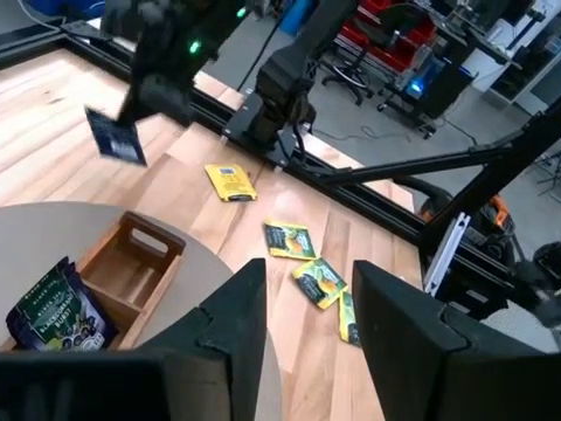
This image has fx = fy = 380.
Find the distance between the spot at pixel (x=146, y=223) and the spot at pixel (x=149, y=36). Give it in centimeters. 18.7
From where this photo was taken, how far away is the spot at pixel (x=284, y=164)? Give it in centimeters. 66.5
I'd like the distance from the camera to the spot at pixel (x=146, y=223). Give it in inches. 14.8
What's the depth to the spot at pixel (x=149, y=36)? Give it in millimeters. 376
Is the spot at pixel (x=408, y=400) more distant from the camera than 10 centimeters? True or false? false
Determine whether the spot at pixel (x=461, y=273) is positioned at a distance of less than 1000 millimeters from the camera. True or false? true
